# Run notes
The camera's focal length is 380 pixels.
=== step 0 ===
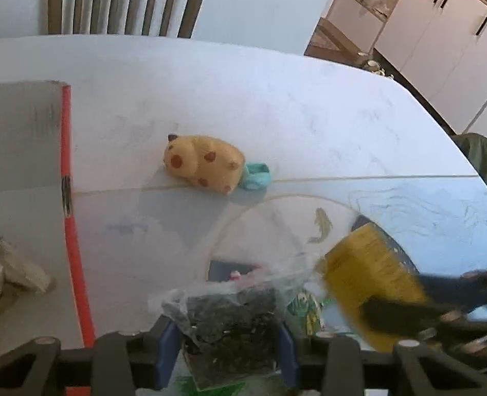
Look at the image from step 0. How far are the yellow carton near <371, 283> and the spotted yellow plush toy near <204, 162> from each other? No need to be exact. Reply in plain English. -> roughly 20 centimetres
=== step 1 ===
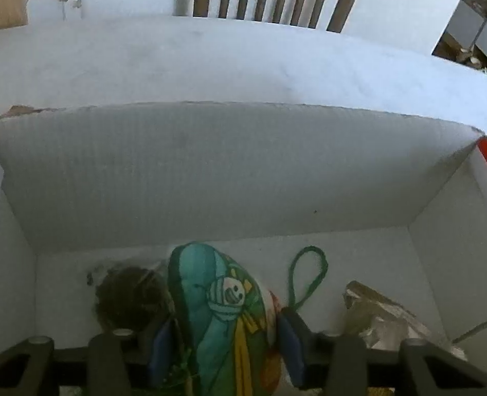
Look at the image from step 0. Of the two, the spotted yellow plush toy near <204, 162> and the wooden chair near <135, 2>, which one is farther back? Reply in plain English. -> The wooden chair, I'd say.
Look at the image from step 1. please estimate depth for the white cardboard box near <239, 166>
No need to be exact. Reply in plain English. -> Roughly 19 centimetres from the viewpoint.
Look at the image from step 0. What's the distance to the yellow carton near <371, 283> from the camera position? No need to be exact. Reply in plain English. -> Around 18 centimetres.
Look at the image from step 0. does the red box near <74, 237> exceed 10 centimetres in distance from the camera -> Yes.
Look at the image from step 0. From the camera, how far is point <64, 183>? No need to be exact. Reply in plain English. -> Estimated at 20 centimetres.
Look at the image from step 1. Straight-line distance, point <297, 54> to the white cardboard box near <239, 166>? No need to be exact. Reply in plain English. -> 27 centimetres or so.
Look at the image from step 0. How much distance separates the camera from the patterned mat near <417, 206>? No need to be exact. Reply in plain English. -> It's about 47 centimetres away.
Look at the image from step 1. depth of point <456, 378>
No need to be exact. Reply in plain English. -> Roughly 7 centimetres from the viewpoint.
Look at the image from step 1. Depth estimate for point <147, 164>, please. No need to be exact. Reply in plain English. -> Roughly 18 centimetres from the viewpoint.
